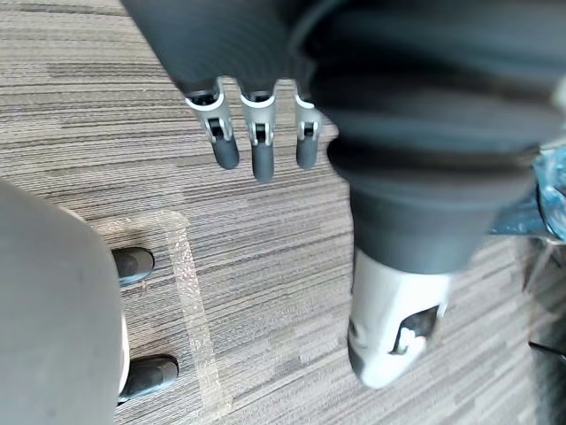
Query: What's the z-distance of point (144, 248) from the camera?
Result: About 52.7 cm.
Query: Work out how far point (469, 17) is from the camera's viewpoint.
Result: About 3.6 cm.
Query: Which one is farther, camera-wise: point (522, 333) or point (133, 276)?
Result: Point (522, 333).
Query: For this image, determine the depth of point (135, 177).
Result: About 53.0 cm.
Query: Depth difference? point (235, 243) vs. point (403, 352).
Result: About 53.8 cm.
